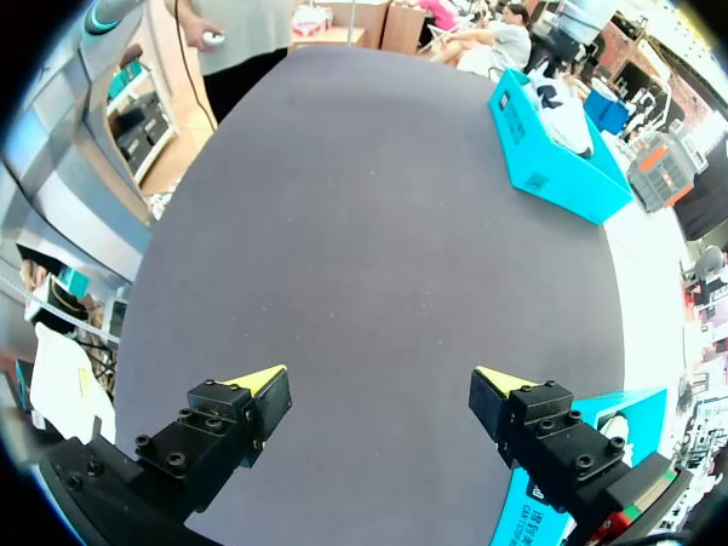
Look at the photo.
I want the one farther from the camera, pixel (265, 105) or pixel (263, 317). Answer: pixel (265, 105)
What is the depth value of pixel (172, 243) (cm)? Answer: approx. 33.3 centimetres
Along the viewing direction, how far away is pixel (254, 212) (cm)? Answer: approx. 36.3 centimetres
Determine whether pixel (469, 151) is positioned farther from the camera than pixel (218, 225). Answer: yes
